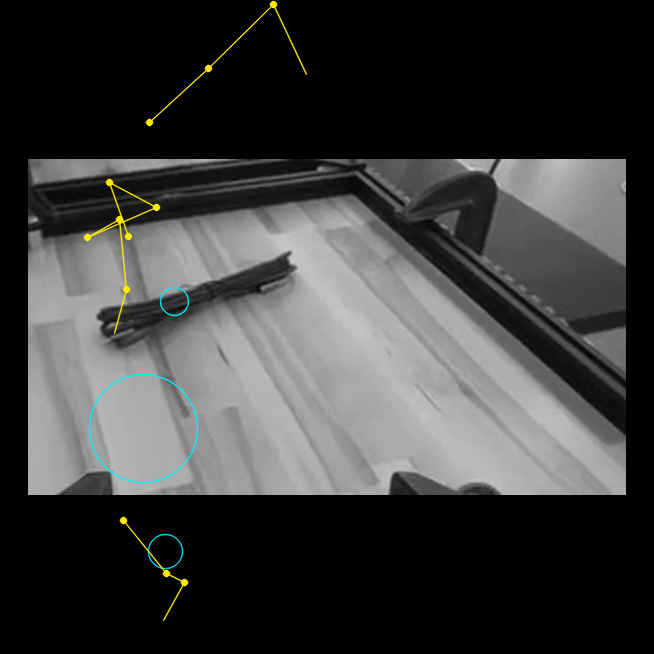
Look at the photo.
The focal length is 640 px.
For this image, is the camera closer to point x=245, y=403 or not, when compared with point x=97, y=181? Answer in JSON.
{"estimate": true}

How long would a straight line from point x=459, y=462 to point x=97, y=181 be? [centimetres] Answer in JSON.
{"estimate_cm": 42.2}

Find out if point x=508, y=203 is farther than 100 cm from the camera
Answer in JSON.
{"estimate": true}

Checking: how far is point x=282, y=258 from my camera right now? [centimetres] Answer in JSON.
{"estimate_cm": 50.9}

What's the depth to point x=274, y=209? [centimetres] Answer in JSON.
{"estimate_cm": 61.1}

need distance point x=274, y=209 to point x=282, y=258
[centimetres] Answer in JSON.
{"estimate_cm": 11.7}

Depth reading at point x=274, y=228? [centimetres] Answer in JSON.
{"estimate_cm": 58.1}

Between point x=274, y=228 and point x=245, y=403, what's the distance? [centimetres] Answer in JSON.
{"estimate_cm": 23.6}

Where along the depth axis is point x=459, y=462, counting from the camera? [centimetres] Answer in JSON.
{"estimate_cm": 37.1}

